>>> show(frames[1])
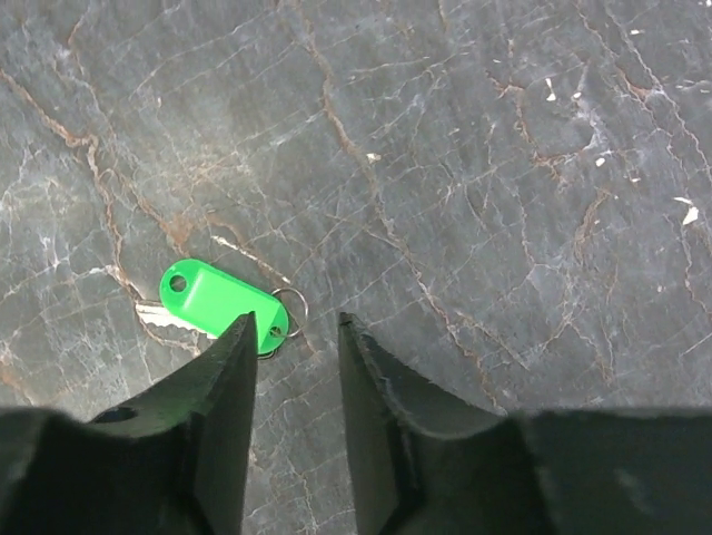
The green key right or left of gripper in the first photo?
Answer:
Left
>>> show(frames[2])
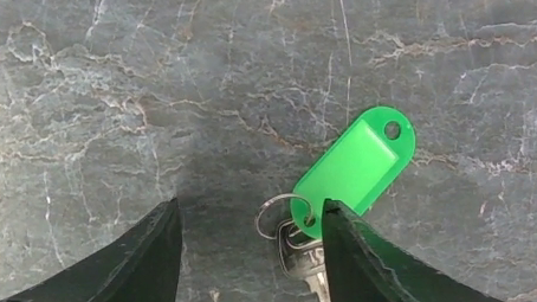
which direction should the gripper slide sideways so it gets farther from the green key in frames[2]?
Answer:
Left
